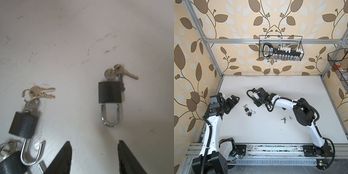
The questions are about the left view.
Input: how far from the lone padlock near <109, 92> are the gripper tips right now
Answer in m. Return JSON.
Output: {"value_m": 0.069}
